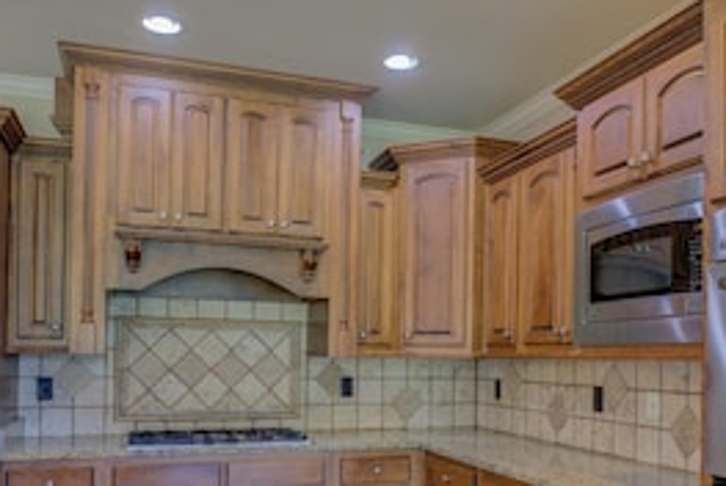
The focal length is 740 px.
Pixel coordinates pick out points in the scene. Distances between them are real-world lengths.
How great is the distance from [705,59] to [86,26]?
242 cm

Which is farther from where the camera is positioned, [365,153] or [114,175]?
[365,153]

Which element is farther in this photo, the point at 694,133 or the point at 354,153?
the point at 354,153

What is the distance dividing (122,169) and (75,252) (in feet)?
1.40

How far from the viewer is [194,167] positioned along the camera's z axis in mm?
3542

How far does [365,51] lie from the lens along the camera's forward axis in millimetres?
3408

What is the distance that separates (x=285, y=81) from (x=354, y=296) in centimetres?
106

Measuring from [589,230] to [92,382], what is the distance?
2.54 m

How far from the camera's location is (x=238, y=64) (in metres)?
3.60

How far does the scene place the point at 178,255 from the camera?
11.7 ft

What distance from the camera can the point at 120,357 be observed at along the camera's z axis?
3.79 m

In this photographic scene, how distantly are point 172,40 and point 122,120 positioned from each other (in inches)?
16.5

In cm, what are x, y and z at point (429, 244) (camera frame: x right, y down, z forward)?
(35, 3, 382)

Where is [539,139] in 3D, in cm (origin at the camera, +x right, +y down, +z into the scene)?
(77, -42, 324)

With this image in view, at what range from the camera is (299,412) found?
157 inches

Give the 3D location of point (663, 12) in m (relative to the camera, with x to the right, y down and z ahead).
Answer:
(1.17, -0.86, 2.96)

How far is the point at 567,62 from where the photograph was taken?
346 centimetres

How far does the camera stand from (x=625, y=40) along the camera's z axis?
126 inches

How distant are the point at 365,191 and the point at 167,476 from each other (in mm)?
1713

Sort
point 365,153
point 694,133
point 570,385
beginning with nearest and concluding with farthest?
point 694,133 → point 570,385 → point 365,153

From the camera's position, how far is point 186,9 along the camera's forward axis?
3.09m

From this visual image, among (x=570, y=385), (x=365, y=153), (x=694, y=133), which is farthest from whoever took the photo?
(x=365, y=153)
